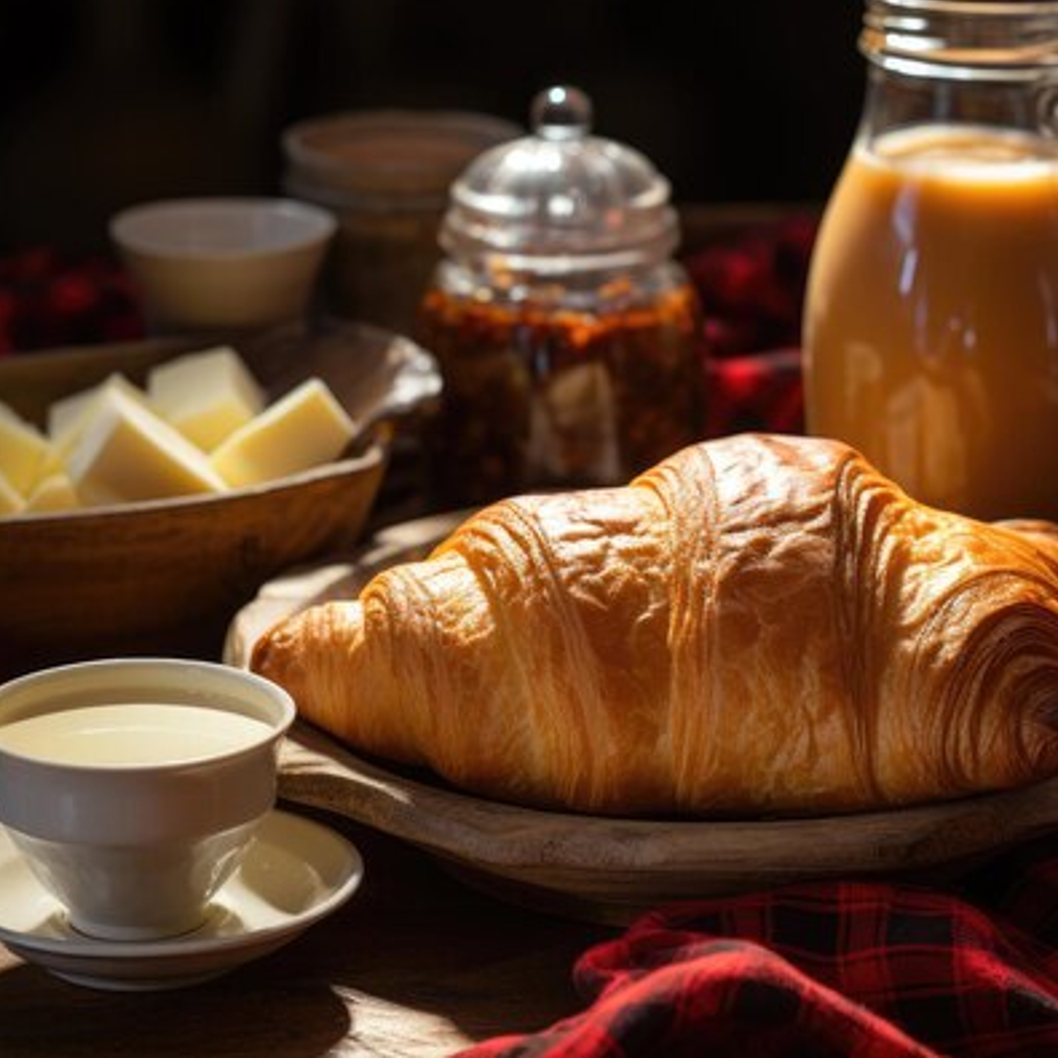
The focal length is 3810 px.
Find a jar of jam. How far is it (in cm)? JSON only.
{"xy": [558, 317], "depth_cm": 101.2}
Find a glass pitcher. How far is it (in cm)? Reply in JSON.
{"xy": [997, 253], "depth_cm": 96.7}
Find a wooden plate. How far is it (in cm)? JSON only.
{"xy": [708, 861], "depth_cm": 78.7}
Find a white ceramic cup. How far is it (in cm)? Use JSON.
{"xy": [132, 783], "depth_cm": 75.4}
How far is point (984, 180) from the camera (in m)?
0.964
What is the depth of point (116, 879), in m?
0.764
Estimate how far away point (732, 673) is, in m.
0.807
